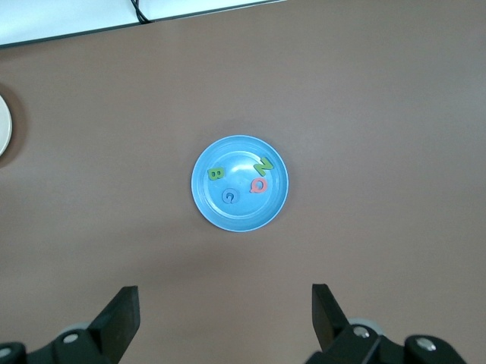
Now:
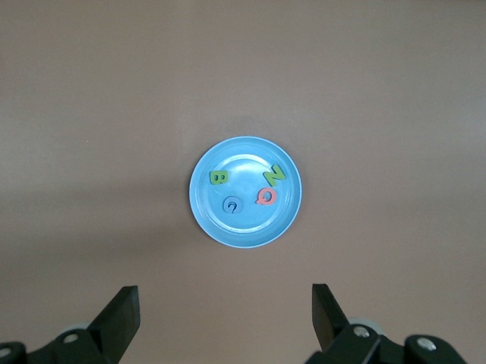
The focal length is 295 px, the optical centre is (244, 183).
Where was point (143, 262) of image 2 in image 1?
[160, 252]
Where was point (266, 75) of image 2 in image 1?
[246, 82]
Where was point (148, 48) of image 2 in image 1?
[147, 75]
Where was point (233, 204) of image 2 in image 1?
[230, 195]
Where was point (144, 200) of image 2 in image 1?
[156, 199]
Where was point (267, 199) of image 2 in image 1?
[260, 188]
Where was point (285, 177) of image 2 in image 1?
[273, 167]
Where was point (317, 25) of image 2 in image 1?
[285, 34]
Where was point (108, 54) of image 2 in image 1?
[117, 85]
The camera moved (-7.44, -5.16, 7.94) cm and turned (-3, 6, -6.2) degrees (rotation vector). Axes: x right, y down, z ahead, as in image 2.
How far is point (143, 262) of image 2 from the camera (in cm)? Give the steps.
In image 1: (160, 252)
Lens distortion: small
Without the rotation = (160, 252) rotated by (3, -6, 6.2) degrees = (120, 227)
Shift in y = 227 - 262 = -35 px
Pixels from centre = 227 - 183 = 44 px
Depth = (focal length * move down - pixels from centre * move ahead) / shift = (295 * (-5.16) - 44 * 7.94) / (-35) = (-1522.2 - 349.36) / (-35) = -1871.56 / (-35) = 53.5 cm
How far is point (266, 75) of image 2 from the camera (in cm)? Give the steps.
In image 1: (246, 82)
Lens distortion: small
Without the rotation = (246, 82) rotated by (3, -6, 6.2) degrees = (227, 63)
Shift in x = 227 - 266 = -39 px
Pixels from centre = 227 - 244 = -17 px
Depth = (focal length * move right - pixels from centre * move ahead) / shift = (295 * (-7.44) - (-17) * 7.94) / (-39) = (-2194.8 - (-134.98)) / (-39) = -2059.82 / (-39) = 52.8 cm
